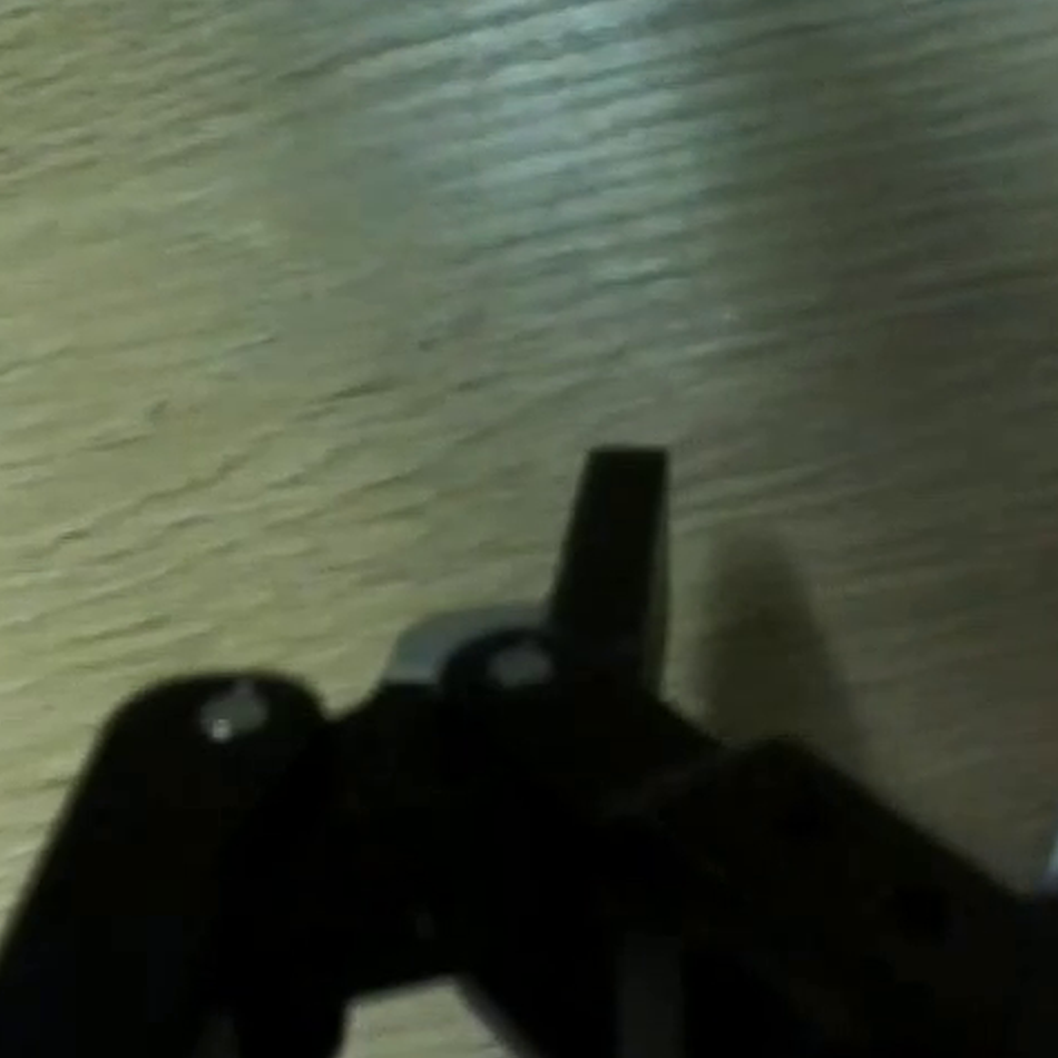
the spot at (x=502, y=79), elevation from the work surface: 0.000 meters
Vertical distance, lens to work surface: 0.185 meters
